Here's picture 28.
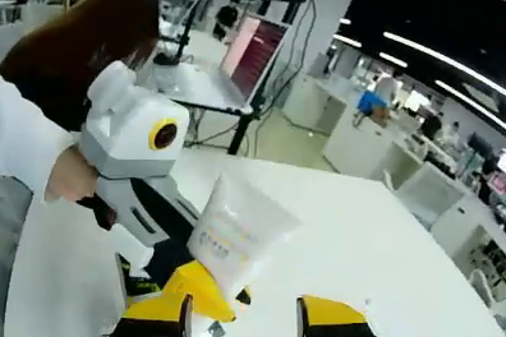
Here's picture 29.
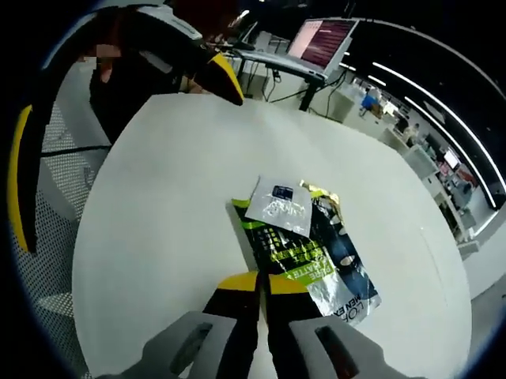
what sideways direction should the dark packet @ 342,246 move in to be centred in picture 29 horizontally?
Left.
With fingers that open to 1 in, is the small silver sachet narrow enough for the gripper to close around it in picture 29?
No.
